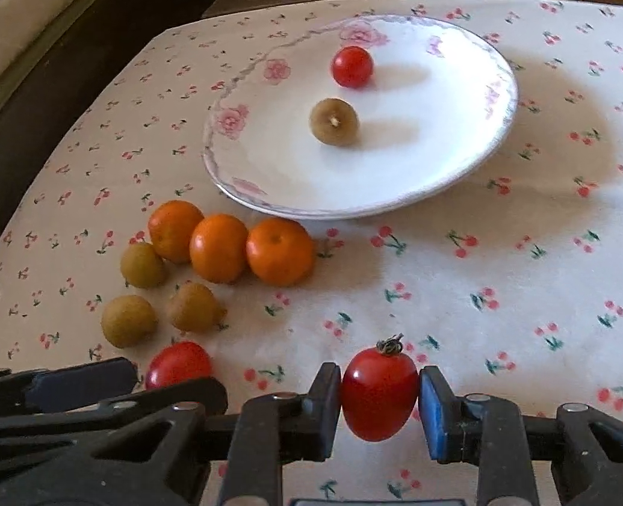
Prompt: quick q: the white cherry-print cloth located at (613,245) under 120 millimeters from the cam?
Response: No.

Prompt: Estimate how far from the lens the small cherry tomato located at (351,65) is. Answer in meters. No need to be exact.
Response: 0.27 meters.

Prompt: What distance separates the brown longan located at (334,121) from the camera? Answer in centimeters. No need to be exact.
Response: 24 centimeters.

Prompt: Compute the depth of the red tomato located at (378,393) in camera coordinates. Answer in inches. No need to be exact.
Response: 5 inches.

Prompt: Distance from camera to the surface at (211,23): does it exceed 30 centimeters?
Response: Yes.

